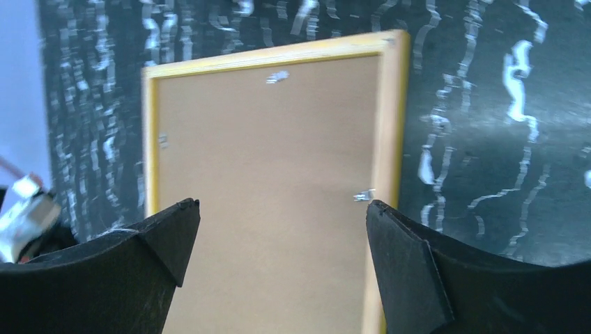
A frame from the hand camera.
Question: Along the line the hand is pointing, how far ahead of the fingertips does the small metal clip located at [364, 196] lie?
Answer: The small metal clip located at [364, 196] is 7.1 centimetres ahead.

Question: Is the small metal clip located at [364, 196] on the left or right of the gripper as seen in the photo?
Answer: Going by the photo, right.

